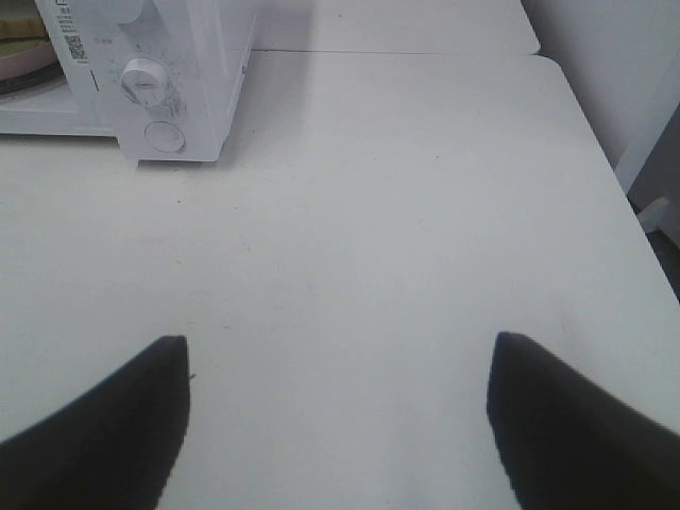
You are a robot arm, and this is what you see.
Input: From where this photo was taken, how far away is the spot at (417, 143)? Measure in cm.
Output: 57.1 cm
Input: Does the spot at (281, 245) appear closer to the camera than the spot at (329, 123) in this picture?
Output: yes
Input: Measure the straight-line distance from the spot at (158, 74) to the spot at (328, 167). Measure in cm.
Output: 18.3 cm
